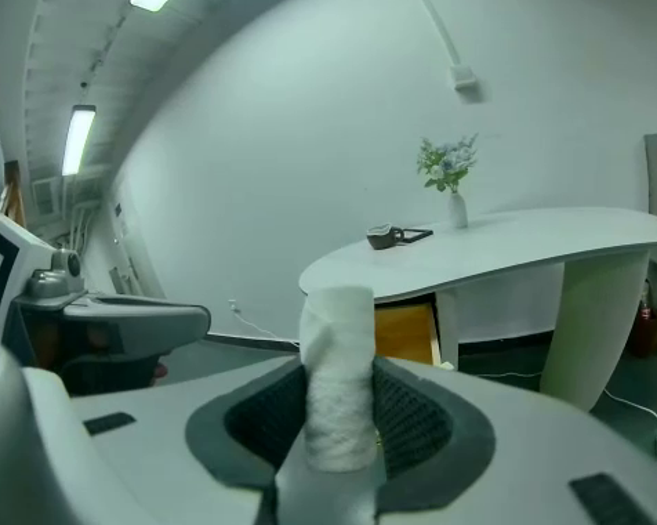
From the camera's point of view, is pixel (x=341, y=84) or the white rolled cloth @ (x=342, y=376) farther away? Tell me briefly.

Pixel (x=341, y=84) is farther.

How far from the camera would you say pixel (x=325, y=445) is? (Unit: mm) Tell me briefly.

85 millimeters from the camera.

Camera distance of pixel (x=461, y=162)? (Unit: mm) Tell me briefly.

Looks like 511 millimeters.

the depth at pixel (x=314, y=86)? (Unit: mm) Tell me briefly.

Around 822 millimeters.

Does pixel (x=526, y=172) lie farther from the camera than pixel (x=251, y=297)? Yes or no?

no

Range to pixel (x=273, y=84)? (Unit: mm) Tell me briefly.

Its depth is about 886 millimeters.

